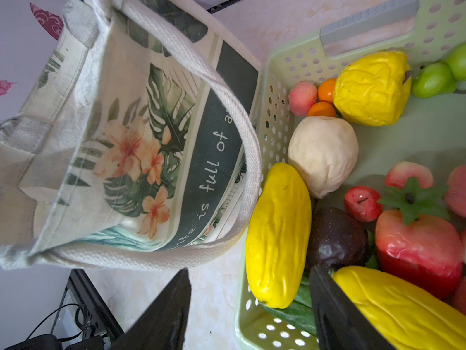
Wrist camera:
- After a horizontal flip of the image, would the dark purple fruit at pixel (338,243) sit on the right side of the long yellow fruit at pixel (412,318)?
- Yes.
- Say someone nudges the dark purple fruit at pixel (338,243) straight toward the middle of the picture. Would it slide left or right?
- Left.
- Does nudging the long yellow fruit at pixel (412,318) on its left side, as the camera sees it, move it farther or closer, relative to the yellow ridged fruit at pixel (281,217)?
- Farther.
